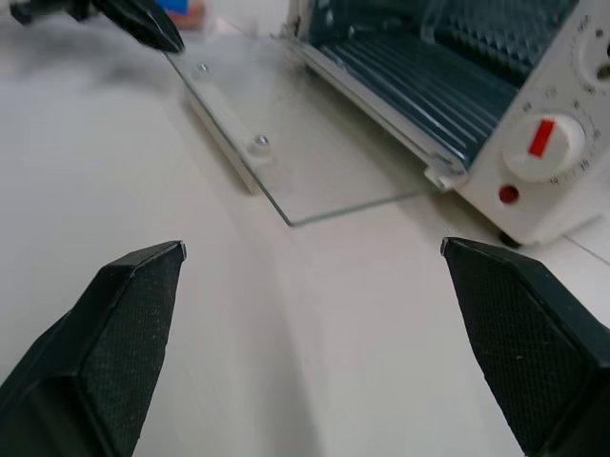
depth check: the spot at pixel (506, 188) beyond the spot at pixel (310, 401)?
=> Yep
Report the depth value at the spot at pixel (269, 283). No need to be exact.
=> 201 millimeters
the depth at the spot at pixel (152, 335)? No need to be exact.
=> 79 millimeters
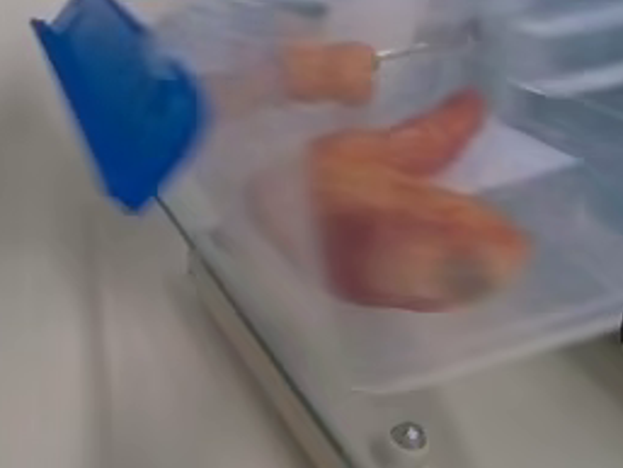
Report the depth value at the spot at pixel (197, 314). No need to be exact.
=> 313 millimeters
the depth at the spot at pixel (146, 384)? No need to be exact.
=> 280 millimeters
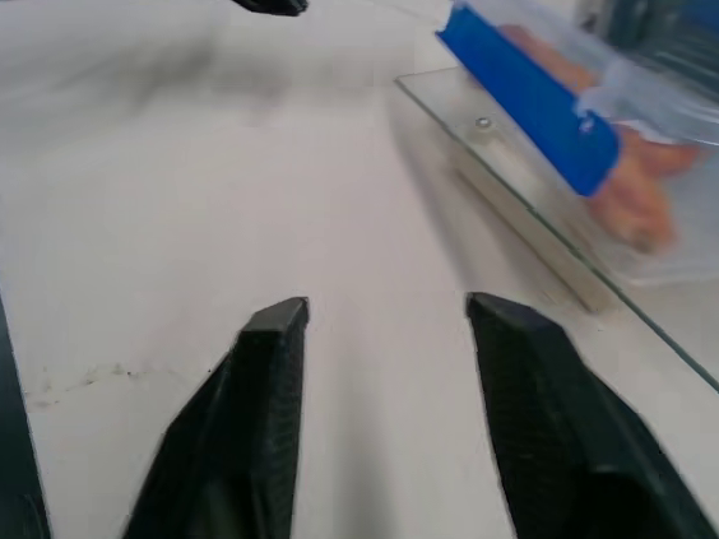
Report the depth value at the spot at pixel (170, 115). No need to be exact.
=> 339 millimeters
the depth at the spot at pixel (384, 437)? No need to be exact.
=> 165 millimeters
